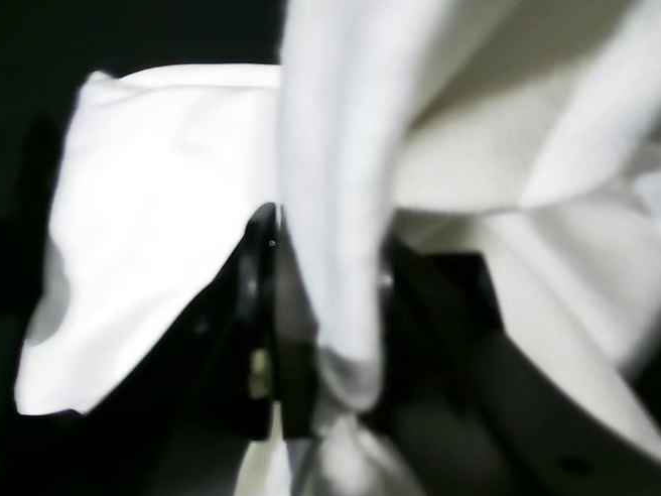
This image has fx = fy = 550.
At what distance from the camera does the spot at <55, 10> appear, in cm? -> 34.9 centimetres
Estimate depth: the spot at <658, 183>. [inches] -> 5.8 inches
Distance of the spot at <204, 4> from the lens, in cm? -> 27.6 centimetres
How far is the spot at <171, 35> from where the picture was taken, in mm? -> 288 millimetres
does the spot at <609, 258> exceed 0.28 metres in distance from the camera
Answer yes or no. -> no
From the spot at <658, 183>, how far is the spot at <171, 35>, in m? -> 0.241 metres
